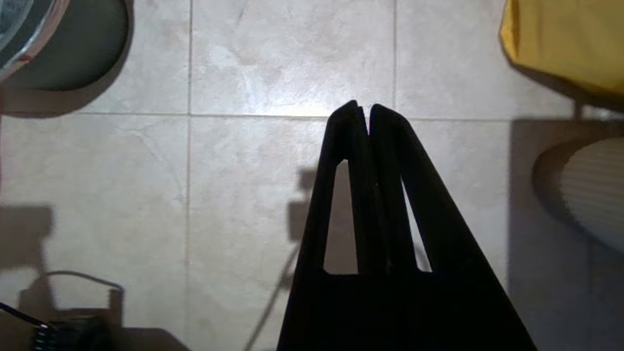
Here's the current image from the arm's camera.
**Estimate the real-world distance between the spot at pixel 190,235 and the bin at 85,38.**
About 0.31 meters.

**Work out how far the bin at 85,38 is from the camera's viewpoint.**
About 0.60 meters.

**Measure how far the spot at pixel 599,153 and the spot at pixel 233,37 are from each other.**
About 0.52 meters.

